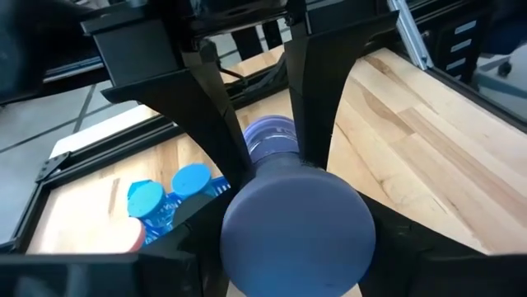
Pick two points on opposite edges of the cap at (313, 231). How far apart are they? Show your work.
Actual span ≈ 4.1 cm
Endpoints: (221, 231), (374, 231)
Span in pixels = 374 - 221 = 153 px
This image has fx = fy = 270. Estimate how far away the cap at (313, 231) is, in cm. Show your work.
Depth = focal length · actual span / span in pixels = 270 · 4.1 / 153 = 7.2 cm
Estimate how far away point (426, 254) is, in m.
0.057
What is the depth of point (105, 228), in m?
0.412
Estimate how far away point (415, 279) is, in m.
0.059
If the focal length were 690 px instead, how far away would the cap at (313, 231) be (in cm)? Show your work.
Depth = focal length · actual span / span in pixels = 690 · 4.1 / 153 = 18.5 cm
